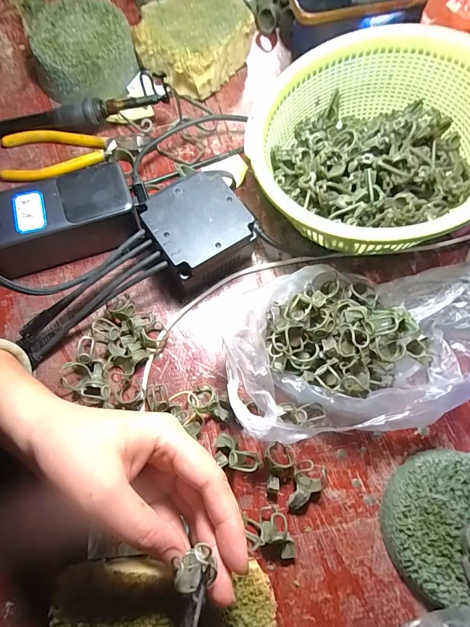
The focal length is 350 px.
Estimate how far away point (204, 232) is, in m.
0.285
